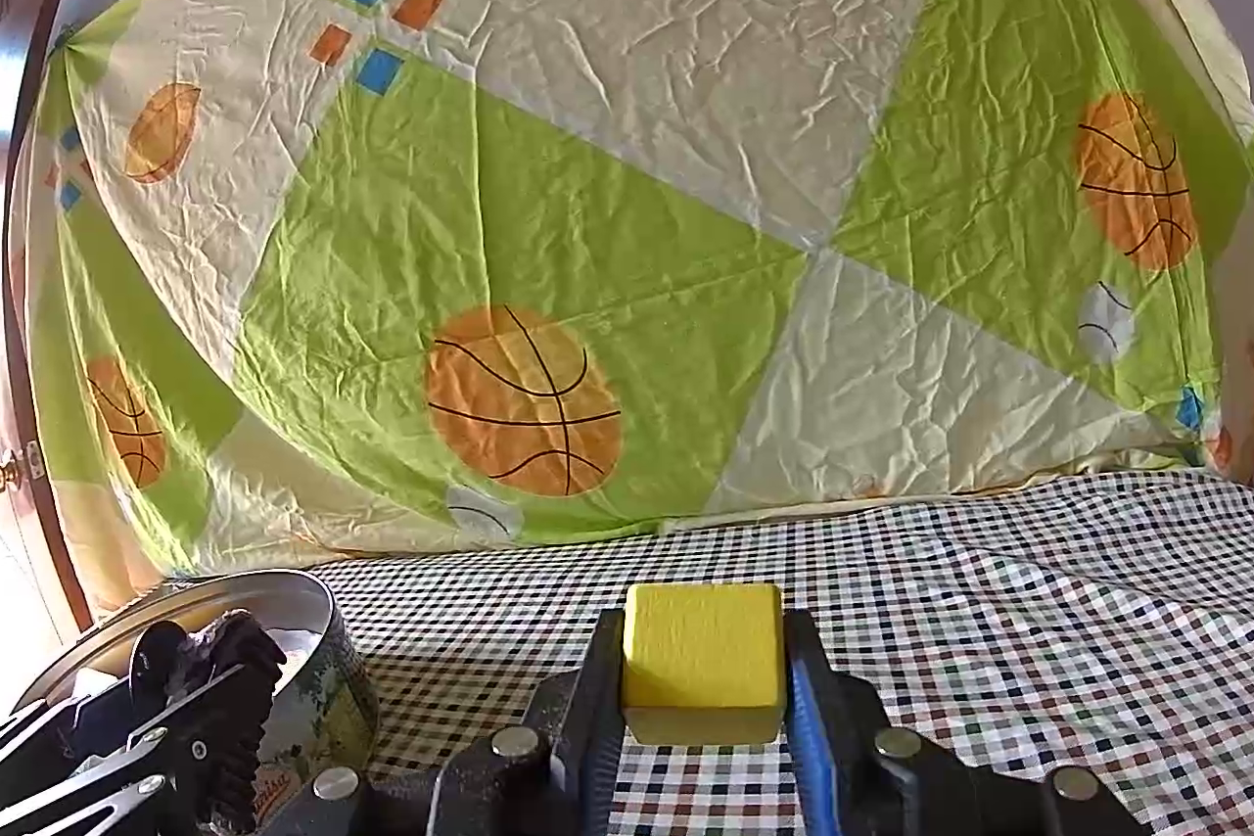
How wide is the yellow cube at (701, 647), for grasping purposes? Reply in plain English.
Probably around 1.1 in.
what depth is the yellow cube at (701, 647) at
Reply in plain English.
Roughly 4.1 in.
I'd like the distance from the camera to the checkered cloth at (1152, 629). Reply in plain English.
9.9 in from the camera.
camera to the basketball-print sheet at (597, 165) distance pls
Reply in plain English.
15.7 in, roughly.
